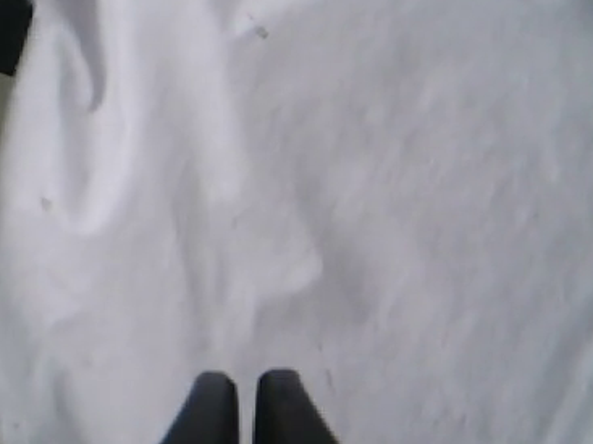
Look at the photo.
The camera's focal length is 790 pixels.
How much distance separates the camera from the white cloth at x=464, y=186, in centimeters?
I'd say 25.5 cm.

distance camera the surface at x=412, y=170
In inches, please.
10.3 in, roughly.

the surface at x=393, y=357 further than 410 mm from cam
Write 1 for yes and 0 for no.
0

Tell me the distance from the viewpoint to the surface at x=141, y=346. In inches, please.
Close to 10.8 in.

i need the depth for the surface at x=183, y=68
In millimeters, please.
Close to 297 mm.

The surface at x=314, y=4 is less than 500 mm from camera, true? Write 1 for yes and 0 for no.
1

